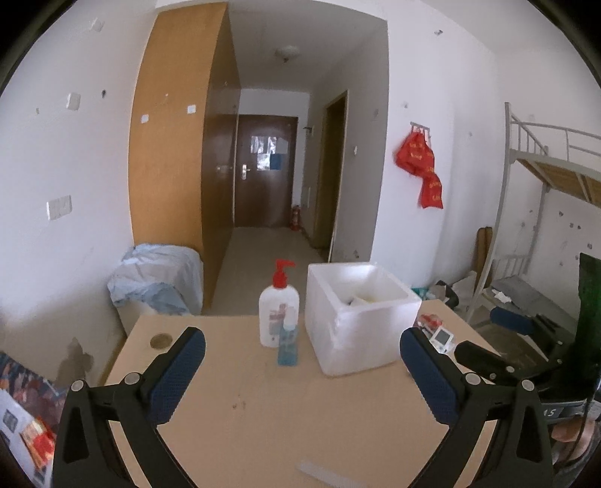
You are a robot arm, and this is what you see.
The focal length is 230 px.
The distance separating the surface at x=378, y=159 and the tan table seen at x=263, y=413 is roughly 1706 mm.
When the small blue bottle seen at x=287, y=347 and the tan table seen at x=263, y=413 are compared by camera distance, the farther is the small blue bottle.
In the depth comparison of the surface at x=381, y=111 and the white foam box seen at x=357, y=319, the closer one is the white foam box seen at x=357, y=319.
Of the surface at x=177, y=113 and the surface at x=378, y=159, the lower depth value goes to the surface at x=177, y=113.
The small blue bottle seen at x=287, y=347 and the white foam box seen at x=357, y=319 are 148 mm apart.
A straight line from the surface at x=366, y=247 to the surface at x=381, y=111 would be 1103 mm long.
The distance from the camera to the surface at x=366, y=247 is 1823 mm.
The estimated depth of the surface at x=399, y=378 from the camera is 397 mm.
